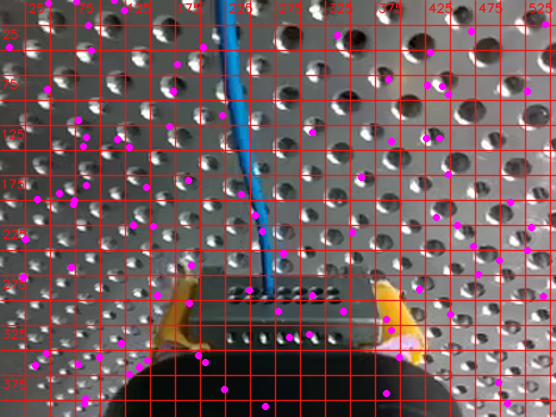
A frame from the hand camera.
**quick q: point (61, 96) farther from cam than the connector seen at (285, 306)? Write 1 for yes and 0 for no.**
1

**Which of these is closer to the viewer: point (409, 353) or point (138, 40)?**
Point (409, 353)

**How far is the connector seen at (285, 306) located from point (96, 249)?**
0.155 meters

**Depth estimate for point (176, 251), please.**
0.234 meters

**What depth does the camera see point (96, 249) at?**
0.242 meters

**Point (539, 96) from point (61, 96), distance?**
0.165 meters

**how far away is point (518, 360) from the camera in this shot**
0.240 meters

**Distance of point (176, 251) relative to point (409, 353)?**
0.142 meters

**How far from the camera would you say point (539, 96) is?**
0.166 meters

